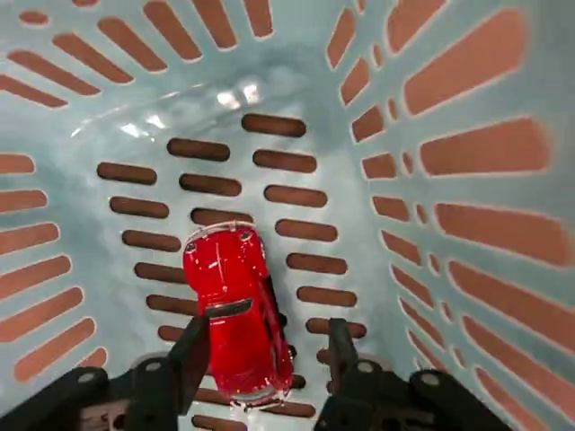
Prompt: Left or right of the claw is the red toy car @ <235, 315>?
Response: left

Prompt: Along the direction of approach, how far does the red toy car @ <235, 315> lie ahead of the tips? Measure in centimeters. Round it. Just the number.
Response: 2

